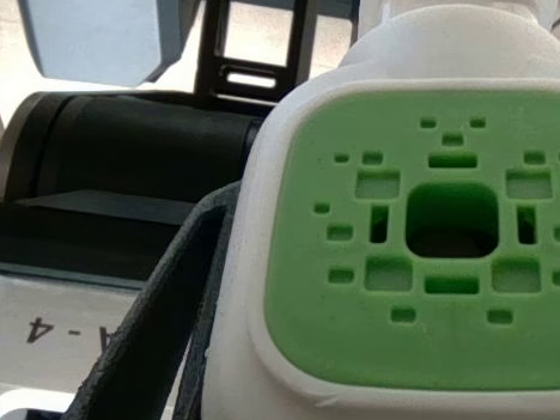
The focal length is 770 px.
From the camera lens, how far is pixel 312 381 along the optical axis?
75mm

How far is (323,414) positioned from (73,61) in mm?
998

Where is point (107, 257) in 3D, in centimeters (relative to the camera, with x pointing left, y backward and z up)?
(7.6, -35.7, -2.2)

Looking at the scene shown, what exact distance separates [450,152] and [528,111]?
0.035ft

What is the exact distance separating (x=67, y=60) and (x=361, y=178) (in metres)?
0.983

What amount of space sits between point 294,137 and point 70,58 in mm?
971

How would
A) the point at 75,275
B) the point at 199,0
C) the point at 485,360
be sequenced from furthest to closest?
the point at 199,0
the point at 75,275
the point at 485,360

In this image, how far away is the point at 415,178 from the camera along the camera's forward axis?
3.36 inches

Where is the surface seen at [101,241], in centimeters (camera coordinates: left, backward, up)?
(8.0, -36.4, -1.5)

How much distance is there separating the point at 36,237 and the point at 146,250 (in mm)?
50

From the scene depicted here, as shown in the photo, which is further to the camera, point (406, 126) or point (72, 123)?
point (72, 123)

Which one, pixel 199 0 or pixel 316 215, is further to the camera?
pixel 199 0

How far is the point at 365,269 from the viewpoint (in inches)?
3.17

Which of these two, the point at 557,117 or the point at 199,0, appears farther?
the point at 199,0

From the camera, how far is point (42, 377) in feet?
1.051

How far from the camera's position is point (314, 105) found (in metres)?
0.094

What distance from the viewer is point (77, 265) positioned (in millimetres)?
353

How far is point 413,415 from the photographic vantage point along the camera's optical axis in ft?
0.237

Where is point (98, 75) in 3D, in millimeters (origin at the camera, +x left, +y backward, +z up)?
(227, -1029, 170)

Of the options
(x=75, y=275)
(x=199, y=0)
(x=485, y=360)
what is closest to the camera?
(x=485, y=360)

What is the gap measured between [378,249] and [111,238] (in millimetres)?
297

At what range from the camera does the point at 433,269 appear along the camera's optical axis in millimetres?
79

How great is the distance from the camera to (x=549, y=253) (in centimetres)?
7.8
